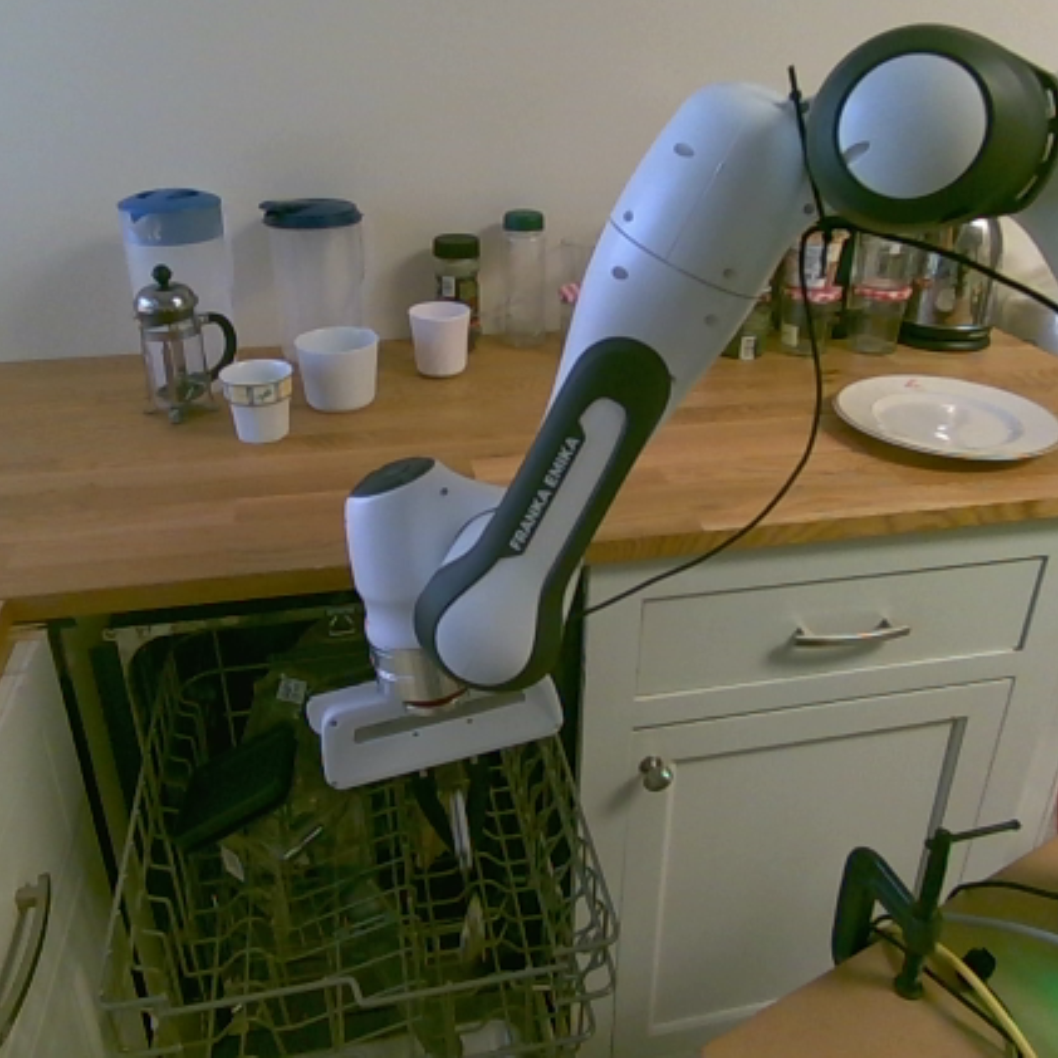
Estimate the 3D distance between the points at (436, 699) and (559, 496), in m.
0.239
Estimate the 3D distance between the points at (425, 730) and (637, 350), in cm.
37.7
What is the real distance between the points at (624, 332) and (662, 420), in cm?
6.0
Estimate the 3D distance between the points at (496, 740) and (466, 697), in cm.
4.9
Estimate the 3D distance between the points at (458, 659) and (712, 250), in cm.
30.3
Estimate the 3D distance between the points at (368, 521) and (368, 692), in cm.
15.8
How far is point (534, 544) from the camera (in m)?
0.634
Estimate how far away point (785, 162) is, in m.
0.585
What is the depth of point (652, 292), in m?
0.618
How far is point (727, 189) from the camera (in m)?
0.587
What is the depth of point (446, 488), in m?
0.743
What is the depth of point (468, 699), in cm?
81.4
